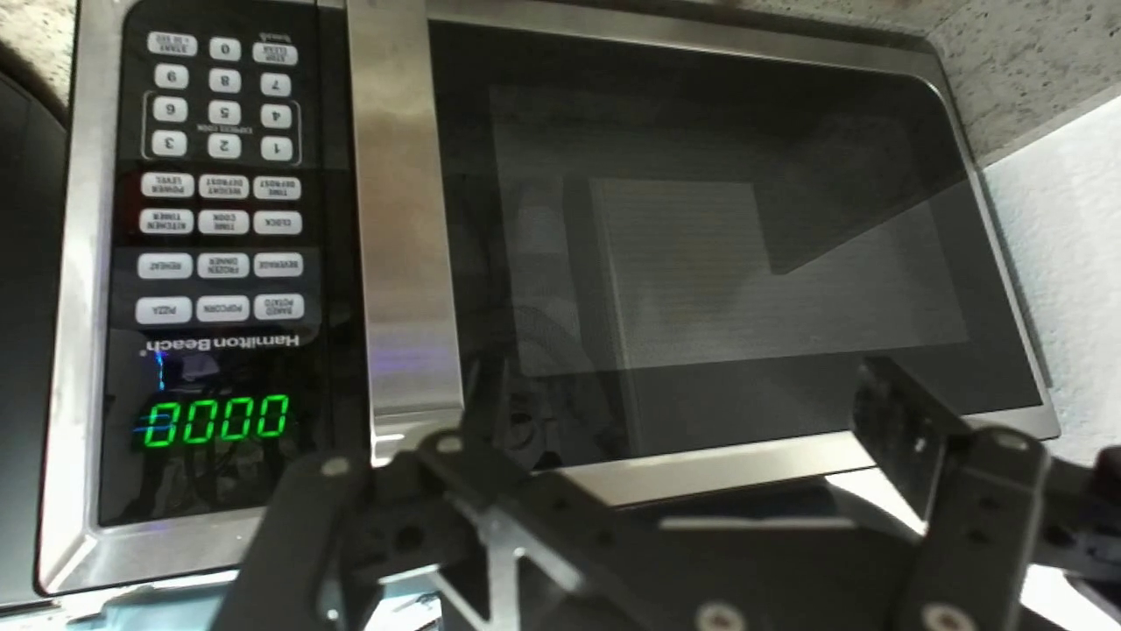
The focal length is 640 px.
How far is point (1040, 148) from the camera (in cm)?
38.5
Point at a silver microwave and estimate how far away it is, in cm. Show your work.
Pixel: (616, 209)
Edge pixels: (59, 299), (969, 156)
Apparent size = √((969 − 59)² + (299 − 156)²) = 921 px
Physical size ≈ 48.3 cm
Distance from the camera = focal length × physical size / apparent size = 640 × 48.3 / 921 = 33.6 cm
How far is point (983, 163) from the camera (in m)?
0.41
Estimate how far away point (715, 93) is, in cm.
35.2
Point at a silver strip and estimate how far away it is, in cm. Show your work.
Pixel: (403, 226)
Edge pixels: (358, 224), (445, 219)
Apparent size = √((445 − 358)² + (224 − 219)²) = 87 px
Physical size ≈ 3.0 cm
Distance from the camera = focal length × physical size / apparent size = 640 × 3.0 / 87 = 22.1 cm
